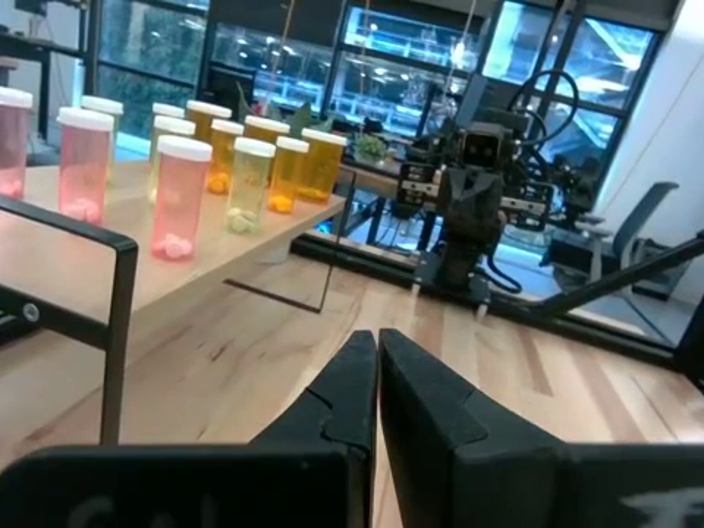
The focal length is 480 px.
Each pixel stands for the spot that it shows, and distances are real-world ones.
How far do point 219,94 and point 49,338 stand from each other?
15.310 ft

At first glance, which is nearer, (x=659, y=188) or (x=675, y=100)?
(x=659, y=188)

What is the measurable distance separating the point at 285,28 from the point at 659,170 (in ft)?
11.575

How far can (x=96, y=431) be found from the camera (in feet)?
1.033

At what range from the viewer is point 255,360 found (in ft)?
1.491

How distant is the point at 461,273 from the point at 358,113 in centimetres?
411.9

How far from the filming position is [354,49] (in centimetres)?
449.2

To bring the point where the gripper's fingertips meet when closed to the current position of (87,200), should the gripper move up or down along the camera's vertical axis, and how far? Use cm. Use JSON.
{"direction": "up", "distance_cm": 5.6}

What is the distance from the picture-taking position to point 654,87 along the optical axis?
387.3cm

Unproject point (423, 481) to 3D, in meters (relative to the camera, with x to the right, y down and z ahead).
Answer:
(0.011, 0.033, 0.072)

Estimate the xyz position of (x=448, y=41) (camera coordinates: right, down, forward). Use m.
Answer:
(0.872, -2.035, 4.391)

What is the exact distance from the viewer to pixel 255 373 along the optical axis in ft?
1.419

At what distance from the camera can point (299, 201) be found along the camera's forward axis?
1.552ft

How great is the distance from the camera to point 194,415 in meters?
0.357

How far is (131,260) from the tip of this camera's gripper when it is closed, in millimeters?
105

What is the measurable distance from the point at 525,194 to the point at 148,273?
479 mm

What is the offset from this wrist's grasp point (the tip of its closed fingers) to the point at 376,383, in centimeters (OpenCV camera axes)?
(-0.1, 0.1, -2.7)

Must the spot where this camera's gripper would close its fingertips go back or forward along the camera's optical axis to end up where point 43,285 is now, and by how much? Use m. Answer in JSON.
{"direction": "forward", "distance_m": 0.078}

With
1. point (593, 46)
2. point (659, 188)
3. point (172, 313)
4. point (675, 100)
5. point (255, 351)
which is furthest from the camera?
point (593, 46)

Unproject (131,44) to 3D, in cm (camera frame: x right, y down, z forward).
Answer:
(-221.7, -219.8, 465.2)

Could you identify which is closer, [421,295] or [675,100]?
[421,295]

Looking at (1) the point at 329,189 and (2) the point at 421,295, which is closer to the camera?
(1) the point at 329,189

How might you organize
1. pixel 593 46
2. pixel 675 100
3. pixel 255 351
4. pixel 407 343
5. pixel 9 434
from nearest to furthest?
pixel 407 343 < pixel 9 434 < pixel 255 351 < pixel 675 100 < pixel 593 46

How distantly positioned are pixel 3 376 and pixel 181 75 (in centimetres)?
494.0

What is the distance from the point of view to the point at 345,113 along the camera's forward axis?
15.139 feet

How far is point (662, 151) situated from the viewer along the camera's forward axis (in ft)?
12.772

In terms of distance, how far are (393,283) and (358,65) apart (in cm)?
419.5
